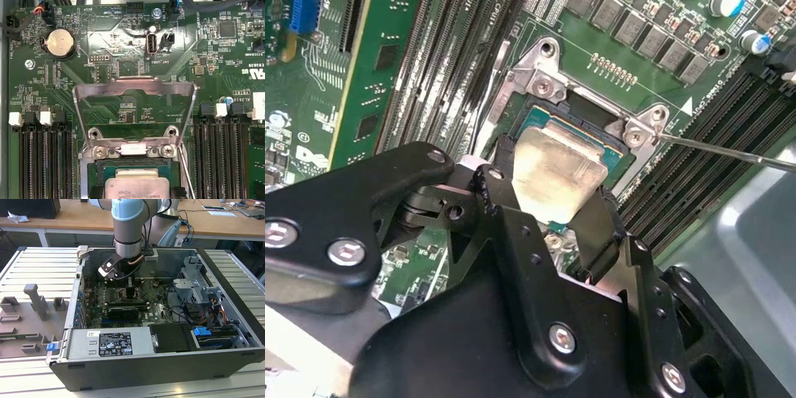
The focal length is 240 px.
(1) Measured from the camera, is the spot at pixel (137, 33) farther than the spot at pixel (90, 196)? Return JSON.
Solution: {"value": true}
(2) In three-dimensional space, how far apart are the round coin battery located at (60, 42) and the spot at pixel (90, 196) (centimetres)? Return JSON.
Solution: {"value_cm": 10.5}
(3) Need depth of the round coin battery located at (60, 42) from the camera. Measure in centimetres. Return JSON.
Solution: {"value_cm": 16.6}
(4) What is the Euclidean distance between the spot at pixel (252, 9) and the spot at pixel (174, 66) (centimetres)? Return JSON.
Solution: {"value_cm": 7.3}
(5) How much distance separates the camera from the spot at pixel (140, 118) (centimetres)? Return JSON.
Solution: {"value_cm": 16.9}
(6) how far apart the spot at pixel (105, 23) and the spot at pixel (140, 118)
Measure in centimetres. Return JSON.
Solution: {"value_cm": 7.4}
